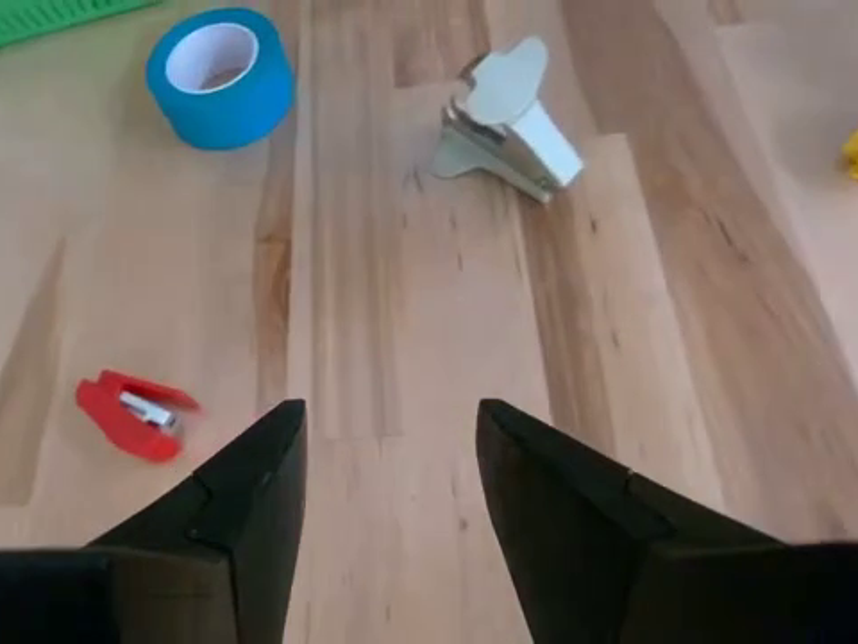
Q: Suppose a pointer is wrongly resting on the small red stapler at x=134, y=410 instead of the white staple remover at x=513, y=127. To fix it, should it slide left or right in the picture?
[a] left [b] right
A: b
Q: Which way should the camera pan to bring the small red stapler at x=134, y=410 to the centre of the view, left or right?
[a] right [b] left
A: b
